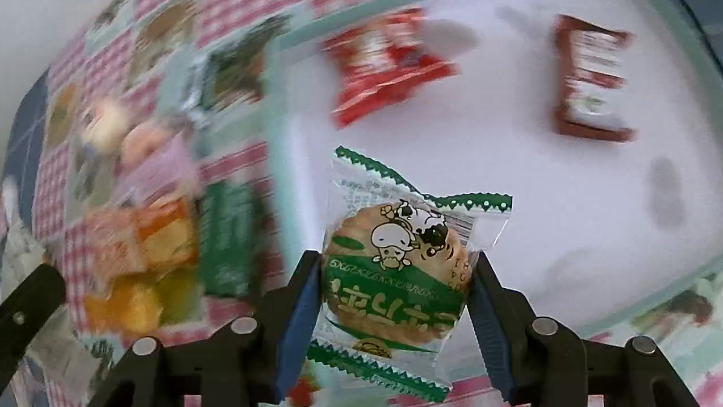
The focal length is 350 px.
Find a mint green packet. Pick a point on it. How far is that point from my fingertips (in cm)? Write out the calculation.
Where the fingertips would meet: pixel (393, 263), depth ≈ 12.9 cm
Mint green packet: pixel (401, 249), depth ≈ 10.2 cm
Ahead = object depth - fingertip depth = 10.2 - 12.9 = -2.7 cm
Right of the fingertips ≈ 0.2 cm
Down from the fingertips ≈ -1.2 cm
Total distance = sqrt(ahead^2 + right^2 + down^2) = sqrt((-2.7)^2 + 0.2^2 + (-1.2)^2) = 3.0 cm
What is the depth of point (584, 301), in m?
0.163
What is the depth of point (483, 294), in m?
0.090
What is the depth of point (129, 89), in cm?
30.5
